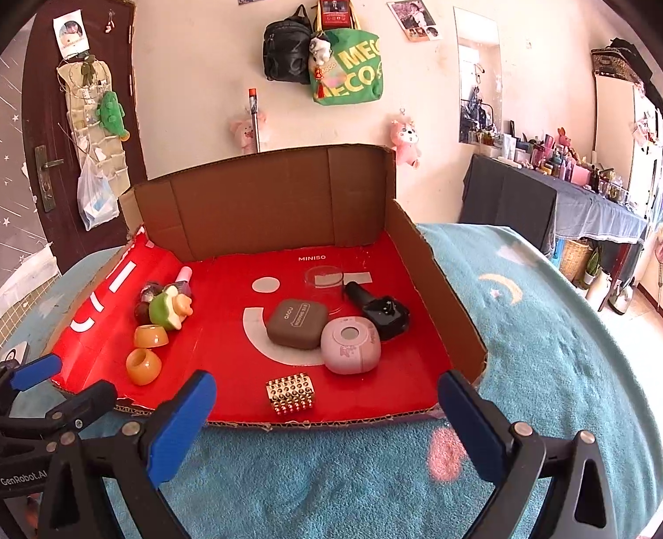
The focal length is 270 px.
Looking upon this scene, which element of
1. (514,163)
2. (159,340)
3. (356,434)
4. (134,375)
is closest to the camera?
(356,434)

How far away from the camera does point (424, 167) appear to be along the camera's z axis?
133.8 centimetres

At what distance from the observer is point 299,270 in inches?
12.91

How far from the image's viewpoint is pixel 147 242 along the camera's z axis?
0.332 meters

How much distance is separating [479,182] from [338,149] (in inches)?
50.37

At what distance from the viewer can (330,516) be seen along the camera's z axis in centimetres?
10.6

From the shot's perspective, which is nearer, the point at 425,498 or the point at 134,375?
the point at 425,498

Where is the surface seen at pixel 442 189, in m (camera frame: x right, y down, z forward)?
(0.635, -0.466, 1.404)

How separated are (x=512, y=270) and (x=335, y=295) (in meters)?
0.253

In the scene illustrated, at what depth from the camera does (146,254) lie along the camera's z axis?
1.058 ft

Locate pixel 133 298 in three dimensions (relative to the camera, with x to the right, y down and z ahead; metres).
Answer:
(-0.243, 0.029, 0.263)

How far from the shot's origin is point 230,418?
0.530ft

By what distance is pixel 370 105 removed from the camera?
1152 mm

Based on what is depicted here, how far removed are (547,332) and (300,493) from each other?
0.277 metres

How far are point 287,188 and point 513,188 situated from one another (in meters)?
1.111

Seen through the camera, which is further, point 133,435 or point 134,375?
point 134,375

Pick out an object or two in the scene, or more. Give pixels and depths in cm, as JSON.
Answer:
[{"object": "brown case", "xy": [296, 323], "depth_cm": 22.1}, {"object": "soft-looking pink case", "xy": [351, 346], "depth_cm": 18.8}, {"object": "bumpy gold tube", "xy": [290, 393], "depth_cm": 15.9}, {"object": "fuzzy blue blanket", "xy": [325, 481], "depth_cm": 12.7}, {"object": "cardboard tray", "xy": [255, 195], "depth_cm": 32.4}]

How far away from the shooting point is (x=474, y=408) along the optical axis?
7.2 cm
